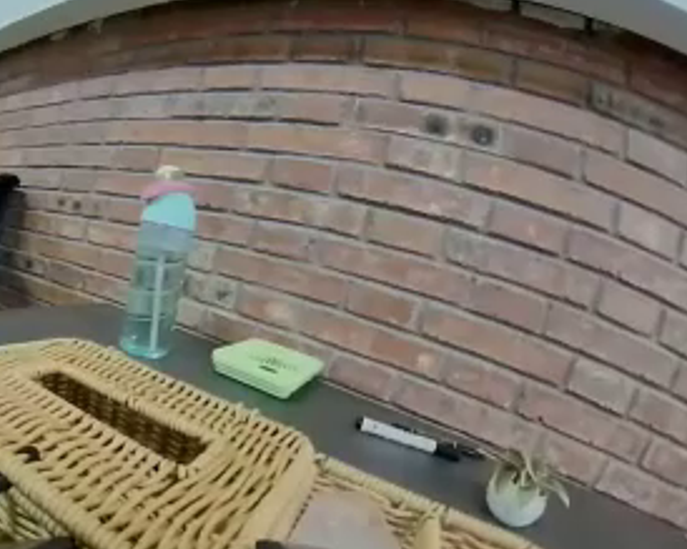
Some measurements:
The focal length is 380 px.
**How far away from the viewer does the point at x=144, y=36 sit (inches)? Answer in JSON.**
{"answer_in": 29.3}

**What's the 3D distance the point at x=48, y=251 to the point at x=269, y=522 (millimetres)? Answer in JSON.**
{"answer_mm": 982}

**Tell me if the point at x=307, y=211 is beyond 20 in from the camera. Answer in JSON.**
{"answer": true}

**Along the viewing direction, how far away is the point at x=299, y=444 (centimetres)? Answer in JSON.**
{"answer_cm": 18.1}

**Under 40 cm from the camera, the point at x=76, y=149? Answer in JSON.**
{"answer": false}

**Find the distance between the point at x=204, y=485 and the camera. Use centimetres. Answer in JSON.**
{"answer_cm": 11.8}

